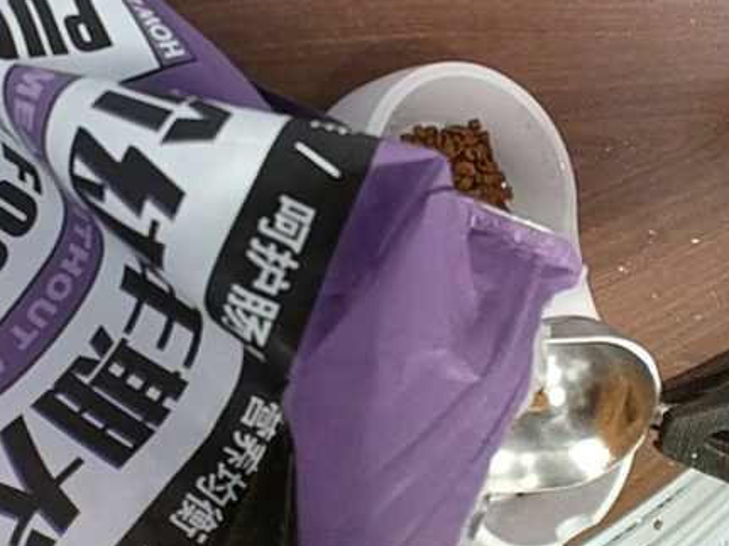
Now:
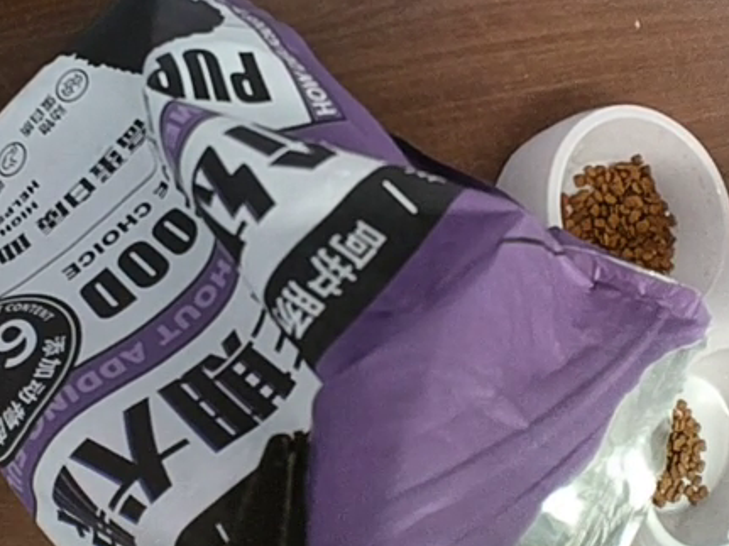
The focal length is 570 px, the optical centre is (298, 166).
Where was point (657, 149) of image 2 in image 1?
[497, 115]
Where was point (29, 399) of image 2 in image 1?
moved
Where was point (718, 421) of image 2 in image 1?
hidden
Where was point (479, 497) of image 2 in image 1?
on the gripper
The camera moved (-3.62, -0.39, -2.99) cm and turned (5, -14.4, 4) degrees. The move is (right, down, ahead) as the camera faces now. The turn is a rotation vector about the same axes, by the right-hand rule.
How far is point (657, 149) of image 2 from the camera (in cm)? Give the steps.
In image 1: (497, 115)
Lens distortion: too large to triangulate
Depth by eye ~ 31.5 cm
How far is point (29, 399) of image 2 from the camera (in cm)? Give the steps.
In image 1: it moved, so can't triangulate
Depth by eye ~ 13.5 cm
